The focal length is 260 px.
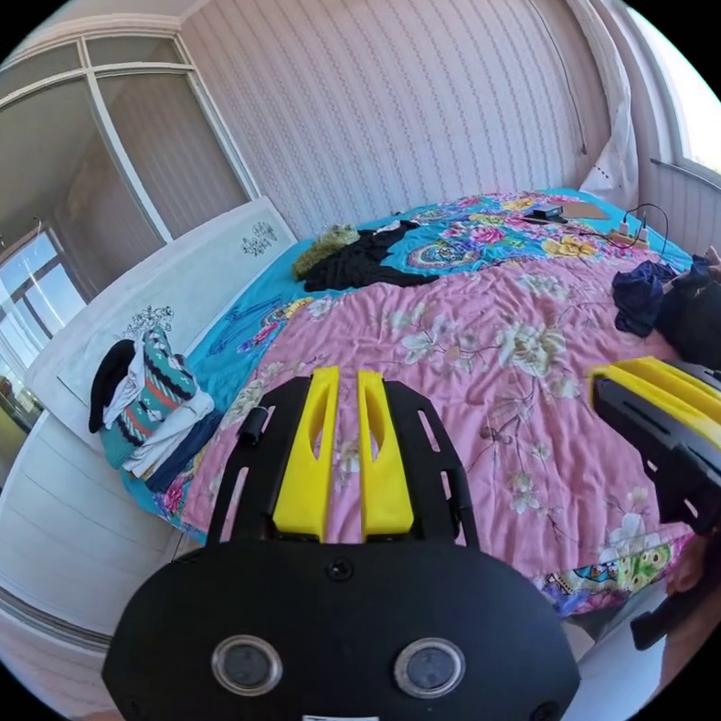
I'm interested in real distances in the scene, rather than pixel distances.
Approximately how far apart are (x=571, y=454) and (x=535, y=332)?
31.8 cm

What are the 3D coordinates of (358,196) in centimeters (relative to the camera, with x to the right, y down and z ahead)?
(-0.3, -127.3, 176.3)

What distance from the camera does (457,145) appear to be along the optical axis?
135.4cm

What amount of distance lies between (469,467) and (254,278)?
1666 millimetres

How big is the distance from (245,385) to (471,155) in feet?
6.564

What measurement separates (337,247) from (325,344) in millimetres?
835

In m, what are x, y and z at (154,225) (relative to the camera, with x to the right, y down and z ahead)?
(-1.116, -0.754, 1.014)

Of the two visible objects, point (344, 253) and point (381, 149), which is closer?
point (344, 253)

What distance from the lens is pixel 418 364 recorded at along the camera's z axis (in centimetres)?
59.5

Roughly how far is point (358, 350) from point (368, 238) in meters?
0.953

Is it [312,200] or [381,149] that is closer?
[381,149]

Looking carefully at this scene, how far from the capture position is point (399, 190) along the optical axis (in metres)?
1.679

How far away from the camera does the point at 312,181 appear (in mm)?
1724

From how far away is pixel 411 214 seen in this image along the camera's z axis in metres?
1.634

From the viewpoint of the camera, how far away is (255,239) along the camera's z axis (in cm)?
164.7

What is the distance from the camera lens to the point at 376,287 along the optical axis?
91.2 cm

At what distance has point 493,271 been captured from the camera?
30.78 inches

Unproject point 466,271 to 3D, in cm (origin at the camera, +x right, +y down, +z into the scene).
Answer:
(37.3, -31.1, 83.3)

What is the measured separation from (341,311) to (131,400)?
0.712 m

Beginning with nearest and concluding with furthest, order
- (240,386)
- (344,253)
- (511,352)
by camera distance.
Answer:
1. (511,352)
2. (240,386)
3. (344,253)

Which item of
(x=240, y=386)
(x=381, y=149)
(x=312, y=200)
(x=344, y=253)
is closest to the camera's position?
(x=240, y=386)

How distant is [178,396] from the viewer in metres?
0.532
